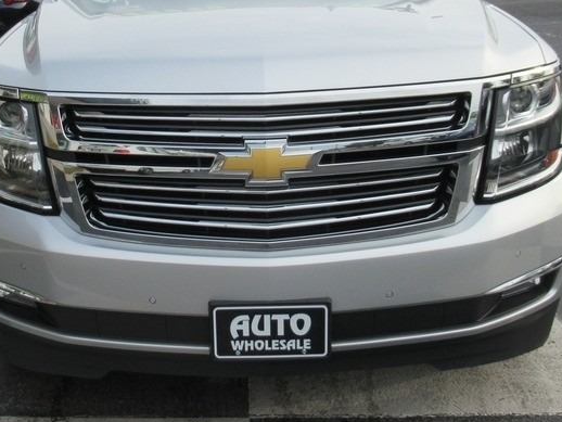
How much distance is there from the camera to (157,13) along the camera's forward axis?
3.03 metres

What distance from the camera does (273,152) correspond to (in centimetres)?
240

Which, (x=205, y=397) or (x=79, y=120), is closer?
(x=79, y=120)

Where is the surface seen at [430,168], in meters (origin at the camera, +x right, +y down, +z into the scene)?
(0.43, -0.12, 2.54)

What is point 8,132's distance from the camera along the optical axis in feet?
8.40

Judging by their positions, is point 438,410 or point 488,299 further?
point 438,410

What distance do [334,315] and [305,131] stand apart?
0.52 metres

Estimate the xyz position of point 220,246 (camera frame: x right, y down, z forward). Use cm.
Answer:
(-17, 10, 246)

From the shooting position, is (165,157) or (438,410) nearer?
(165,157)

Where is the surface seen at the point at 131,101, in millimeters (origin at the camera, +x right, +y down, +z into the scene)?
(-416, -305, 2395)

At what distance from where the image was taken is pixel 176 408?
3067mm

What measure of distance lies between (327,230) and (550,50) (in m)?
0.97

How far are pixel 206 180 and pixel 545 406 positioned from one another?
1469 mm

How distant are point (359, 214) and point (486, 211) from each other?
0.36 m

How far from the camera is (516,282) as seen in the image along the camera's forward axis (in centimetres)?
260

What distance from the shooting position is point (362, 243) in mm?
2497

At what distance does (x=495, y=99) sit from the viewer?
2530 mm

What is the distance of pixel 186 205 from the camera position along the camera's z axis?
2.49m

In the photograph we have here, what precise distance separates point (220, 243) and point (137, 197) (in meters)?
0.28

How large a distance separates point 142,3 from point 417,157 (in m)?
1.34

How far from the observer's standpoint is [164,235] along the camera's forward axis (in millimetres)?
2495
